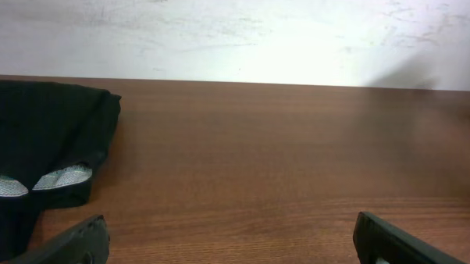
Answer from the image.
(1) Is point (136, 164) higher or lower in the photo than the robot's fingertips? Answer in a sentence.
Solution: Point (136, 164) is higher in the photo.
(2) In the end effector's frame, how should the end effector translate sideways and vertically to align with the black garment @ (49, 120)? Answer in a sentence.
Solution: The sideways and vertical offset from the gripper's axis to the black garment @ (49, 120) is 23.1 centimeters left and 4.8 centimeters down.
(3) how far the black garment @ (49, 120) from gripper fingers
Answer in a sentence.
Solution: The straight-line distance between the gripper tips and the black garment @ (49, 120) is 32.4 centimeters.
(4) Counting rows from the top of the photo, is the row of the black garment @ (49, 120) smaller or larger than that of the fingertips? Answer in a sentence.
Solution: The row number is smaller for the black garment @ (49, 120).
